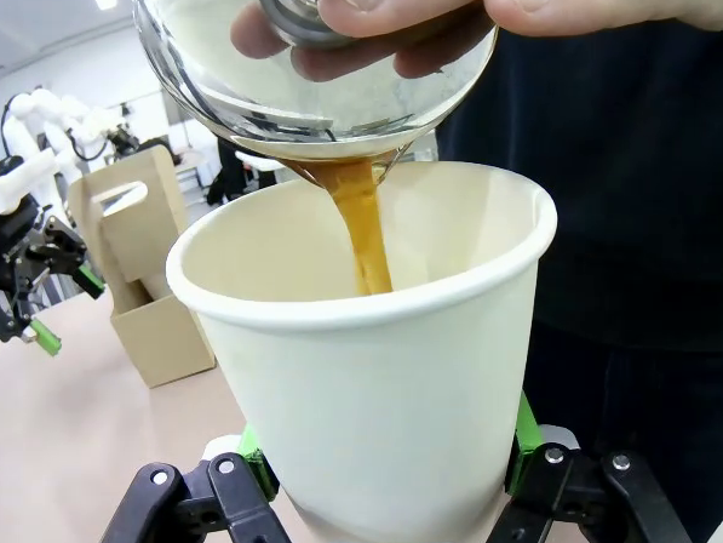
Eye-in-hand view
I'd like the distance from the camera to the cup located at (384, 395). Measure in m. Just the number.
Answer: 0.069
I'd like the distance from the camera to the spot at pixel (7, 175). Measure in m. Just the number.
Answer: 0.279
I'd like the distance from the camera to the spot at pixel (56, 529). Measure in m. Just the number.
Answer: 0.263
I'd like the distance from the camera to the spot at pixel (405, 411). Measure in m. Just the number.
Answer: 0.072
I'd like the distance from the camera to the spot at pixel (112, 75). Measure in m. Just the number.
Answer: 4.866
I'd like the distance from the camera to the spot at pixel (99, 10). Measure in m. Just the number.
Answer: 3.812
